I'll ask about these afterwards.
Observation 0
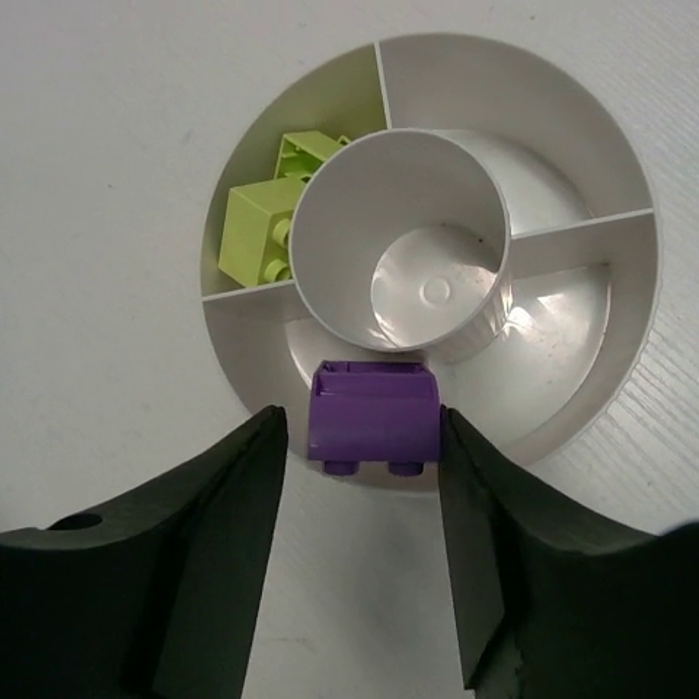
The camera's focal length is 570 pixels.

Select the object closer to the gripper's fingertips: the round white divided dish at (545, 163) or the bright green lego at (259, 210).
the bright green lego
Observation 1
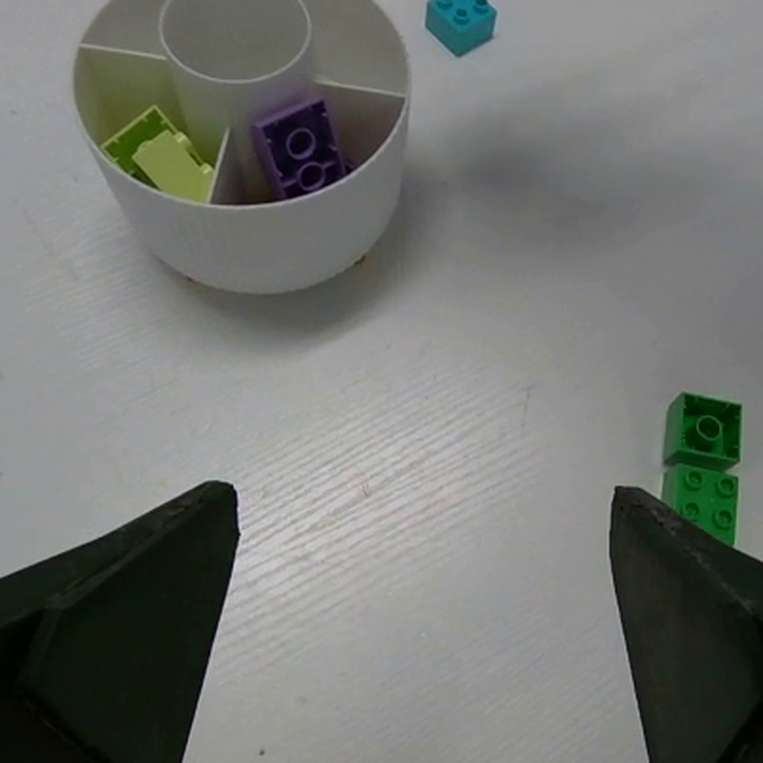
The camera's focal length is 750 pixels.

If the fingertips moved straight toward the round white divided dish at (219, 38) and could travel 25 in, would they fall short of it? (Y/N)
N
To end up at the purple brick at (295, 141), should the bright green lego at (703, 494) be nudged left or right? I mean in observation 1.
left
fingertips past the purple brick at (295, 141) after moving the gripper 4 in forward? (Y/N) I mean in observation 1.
N
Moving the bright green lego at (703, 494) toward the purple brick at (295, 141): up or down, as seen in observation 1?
up
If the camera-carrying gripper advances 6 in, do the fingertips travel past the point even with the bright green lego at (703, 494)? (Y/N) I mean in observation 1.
Y
